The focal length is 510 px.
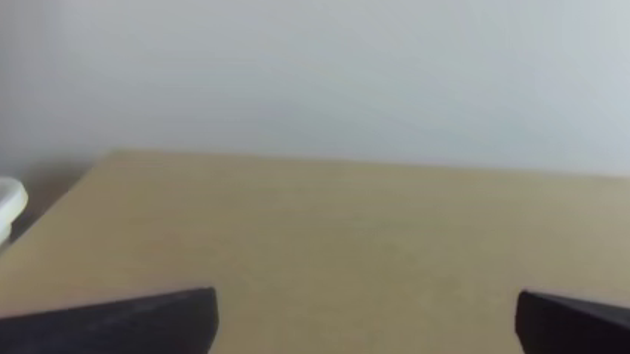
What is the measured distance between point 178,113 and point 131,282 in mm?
407

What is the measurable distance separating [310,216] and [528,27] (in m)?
0.412

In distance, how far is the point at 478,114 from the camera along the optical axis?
65.8cm

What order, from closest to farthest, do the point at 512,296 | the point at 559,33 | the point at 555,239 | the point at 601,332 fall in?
the point at 601,332 → the point at 512,296 → the point at 555,239 → the point at 559,33

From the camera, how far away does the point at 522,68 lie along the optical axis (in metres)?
0.628

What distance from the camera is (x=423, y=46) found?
0.625 metres

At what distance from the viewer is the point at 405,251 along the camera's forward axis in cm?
36.0

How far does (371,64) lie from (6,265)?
1.585ft

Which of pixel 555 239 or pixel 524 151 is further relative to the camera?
pixel 524 151

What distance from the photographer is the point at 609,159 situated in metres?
0.671

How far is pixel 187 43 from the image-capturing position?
64.1 cm

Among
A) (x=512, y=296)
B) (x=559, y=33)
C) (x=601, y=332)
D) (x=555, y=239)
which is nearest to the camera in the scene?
(x=601, y=332)

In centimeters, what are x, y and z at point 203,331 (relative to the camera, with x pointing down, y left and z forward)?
(3.1, 2.3, 9.9)

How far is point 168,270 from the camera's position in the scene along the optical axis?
0.325m

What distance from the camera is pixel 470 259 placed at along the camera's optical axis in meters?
0.349

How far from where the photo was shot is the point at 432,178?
484 mm

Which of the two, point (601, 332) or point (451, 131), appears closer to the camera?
point (601, 332)

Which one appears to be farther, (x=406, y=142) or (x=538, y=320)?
(x=406, y=142)

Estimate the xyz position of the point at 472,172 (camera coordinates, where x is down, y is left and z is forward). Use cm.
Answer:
(-0.4, -15.8, 49.8)

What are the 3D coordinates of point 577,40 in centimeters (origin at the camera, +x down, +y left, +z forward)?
(-18.5, -34.9, 60.5)

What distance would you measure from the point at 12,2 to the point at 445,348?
0.727 meters

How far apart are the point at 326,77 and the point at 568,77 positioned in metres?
0.330

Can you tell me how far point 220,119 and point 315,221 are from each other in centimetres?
33.0
